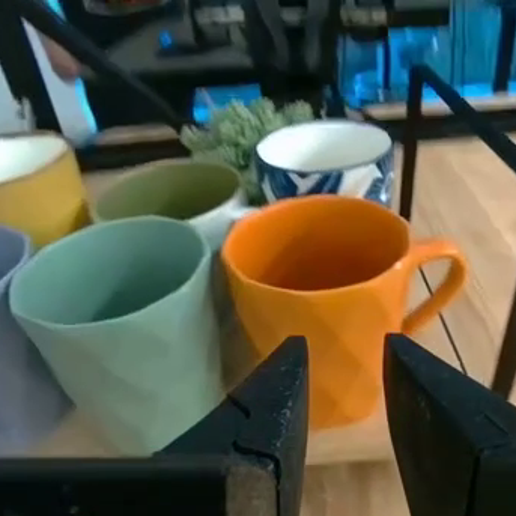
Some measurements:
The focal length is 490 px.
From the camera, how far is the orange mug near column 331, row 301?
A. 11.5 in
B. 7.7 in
B.
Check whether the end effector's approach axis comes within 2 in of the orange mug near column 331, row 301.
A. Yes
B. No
A.
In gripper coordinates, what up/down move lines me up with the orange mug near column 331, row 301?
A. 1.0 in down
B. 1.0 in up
A.
